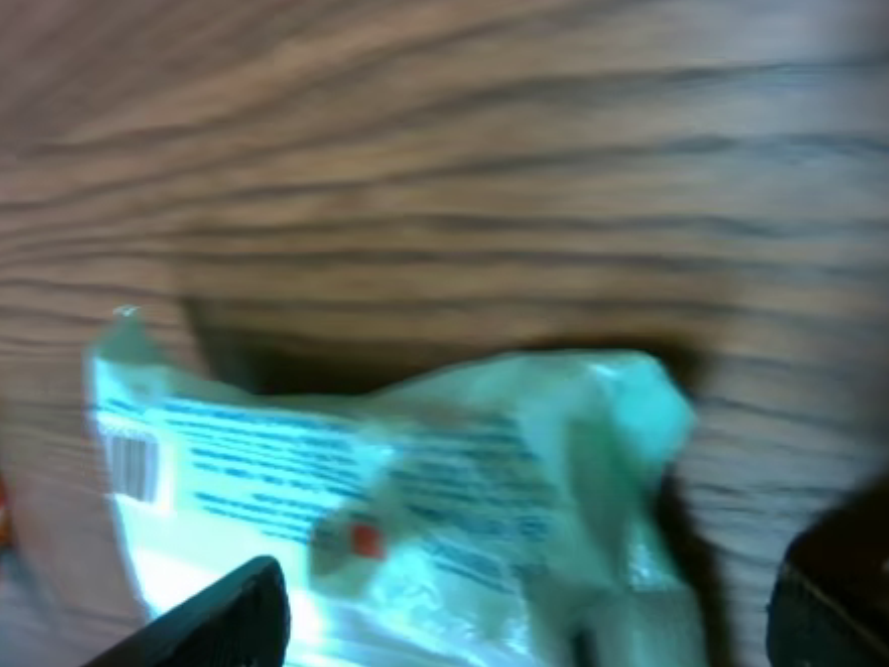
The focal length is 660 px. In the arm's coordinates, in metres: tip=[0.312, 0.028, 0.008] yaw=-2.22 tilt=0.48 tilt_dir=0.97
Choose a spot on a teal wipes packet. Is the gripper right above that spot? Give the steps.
Teal wipes packet: at (440, 496)
Spot straight below the gripper: (524, 593)
Offset right in the image ≈ -0.011 m
Offset up in the image ≈ 0.015 m
Image right, in the arm's axes = (cos(yaw), sin(yaw)) = (cos(-2.22), sin(-2.22)) = (-0.605, -0.797)
Image up, in the arm's axes = (-sin(yaw), cos(yaw)) = (0.797, -0.605)
Move = offset right * image right + offset up * image up = -0.011 * (-0.605, -0.797) + 0.015 * (0.797, -0.605) = (0.019, 0.000) m
Goal = tip + move = (0.312, 0.028) + (0.019, 0.000) = (0.331, 0.028) m
Length of the move = sqrt(0.019^2 + 0.000^2) = 0.019 m
Lined up (within 0.02 m)? 0.019 < 0.02, so yes
